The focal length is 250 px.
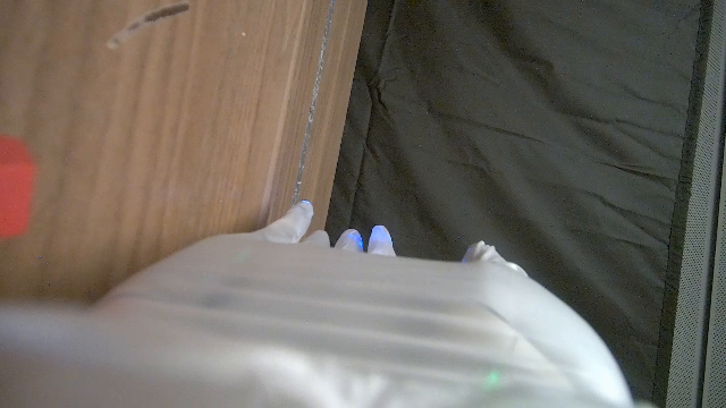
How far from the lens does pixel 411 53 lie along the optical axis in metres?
0.556

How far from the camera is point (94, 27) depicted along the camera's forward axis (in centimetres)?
6.6

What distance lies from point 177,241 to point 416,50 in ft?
1.955

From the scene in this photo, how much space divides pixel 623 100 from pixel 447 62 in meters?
0.417

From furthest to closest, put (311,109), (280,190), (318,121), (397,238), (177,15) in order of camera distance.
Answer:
(397,238) > (318,121) > (311,109) > (280,190) > (177,15)

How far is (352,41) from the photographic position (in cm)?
44.3

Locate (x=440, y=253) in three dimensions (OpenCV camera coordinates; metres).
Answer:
(0.156, 0.081, 0.536)

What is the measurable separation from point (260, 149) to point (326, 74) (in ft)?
0.589

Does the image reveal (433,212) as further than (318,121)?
Yes

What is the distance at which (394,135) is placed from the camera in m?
0.543

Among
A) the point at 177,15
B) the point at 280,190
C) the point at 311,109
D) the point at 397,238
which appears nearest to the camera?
the point at 177,15

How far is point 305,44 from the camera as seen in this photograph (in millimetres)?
222

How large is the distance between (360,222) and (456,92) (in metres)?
0.341

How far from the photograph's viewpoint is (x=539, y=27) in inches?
22.71

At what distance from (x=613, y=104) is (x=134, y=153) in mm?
836

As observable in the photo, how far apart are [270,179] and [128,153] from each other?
0.387 ft

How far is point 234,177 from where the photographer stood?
146 mm

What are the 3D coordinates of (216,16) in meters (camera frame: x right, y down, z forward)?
(-0.065, -0.078, 0.108)

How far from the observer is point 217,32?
0.111 meters

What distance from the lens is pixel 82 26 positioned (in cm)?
6.3

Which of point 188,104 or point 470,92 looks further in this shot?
point 470,92

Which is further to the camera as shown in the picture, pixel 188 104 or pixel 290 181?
pixel 290 181

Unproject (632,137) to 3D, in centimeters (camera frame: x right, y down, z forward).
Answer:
(60.7, -15.8, 57.6)
